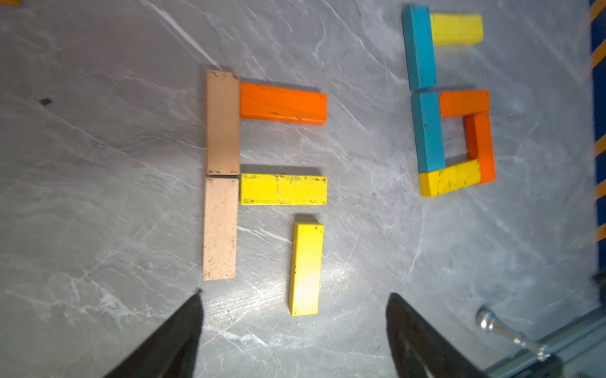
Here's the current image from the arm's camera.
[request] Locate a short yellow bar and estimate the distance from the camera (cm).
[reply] (283,189), 21.1 cm
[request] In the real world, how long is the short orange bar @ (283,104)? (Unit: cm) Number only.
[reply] 8.7
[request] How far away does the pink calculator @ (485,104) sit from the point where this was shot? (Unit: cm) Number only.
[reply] Not in view
